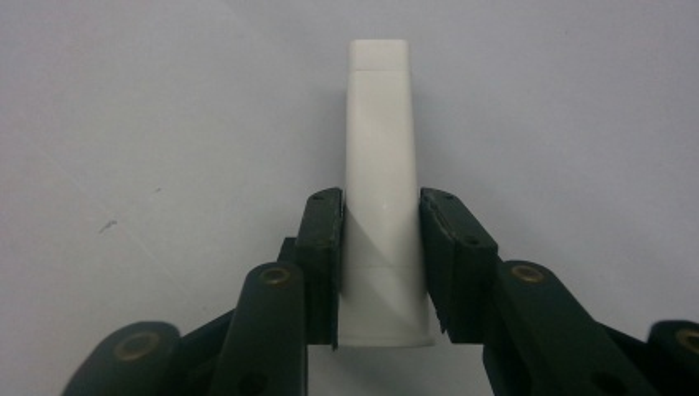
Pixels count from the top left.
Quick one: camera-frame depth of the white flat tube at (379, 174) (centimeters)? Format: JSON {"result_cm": 8.5}
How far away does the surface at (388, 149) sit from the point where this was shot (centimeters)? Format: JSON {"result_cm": 8.5}
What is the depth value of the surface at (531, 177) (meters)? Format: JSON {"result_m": 0.132}
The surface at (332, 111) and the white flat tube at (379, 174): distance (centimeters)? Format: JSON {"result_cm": 5.5}
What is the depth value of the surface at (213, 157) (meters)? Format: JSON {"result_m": 0.123}
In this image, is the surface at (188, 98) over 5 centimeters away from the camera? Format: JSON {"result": true}
